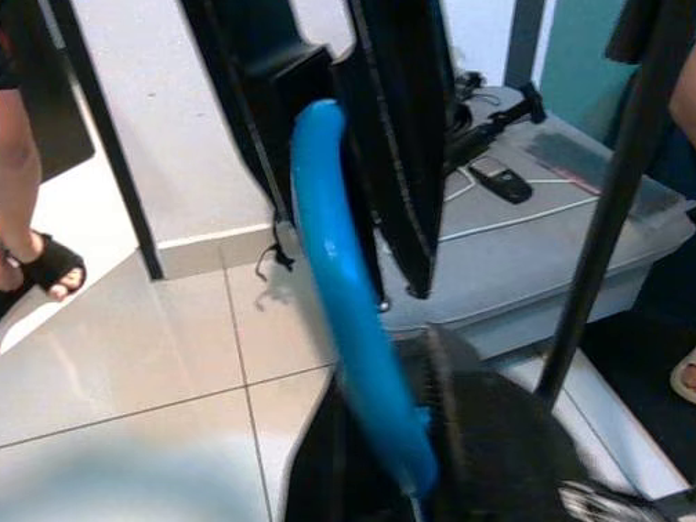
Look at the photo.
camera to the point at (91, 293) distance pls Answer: 124.8 centimetres.
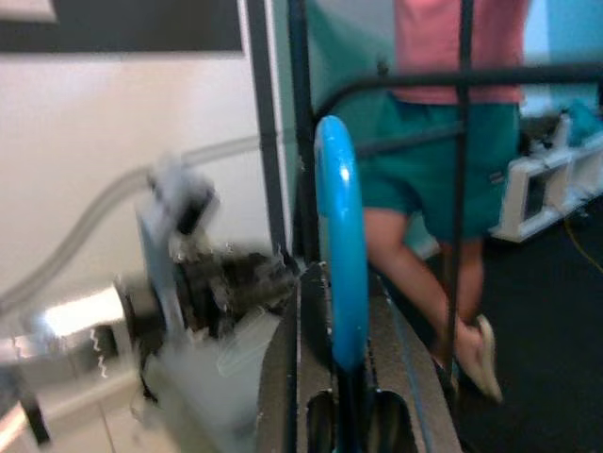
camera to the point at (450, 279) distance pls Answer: 66.1 centimetres.
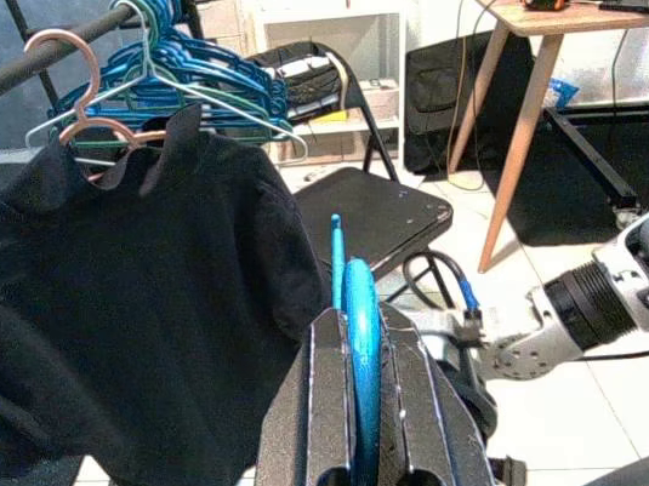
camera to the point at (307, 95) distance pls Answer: 100.6 centimetres.
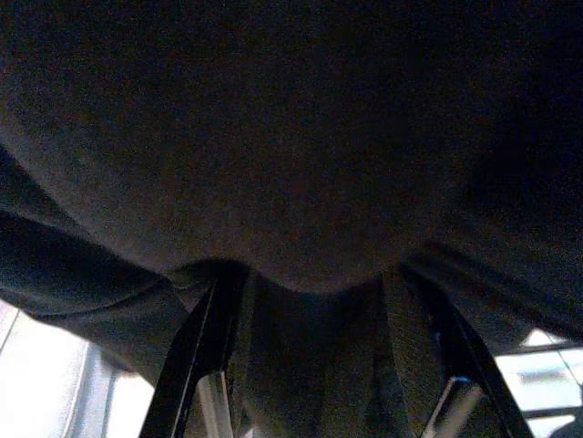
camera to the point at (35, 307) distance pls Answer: 10.1 centimetres.
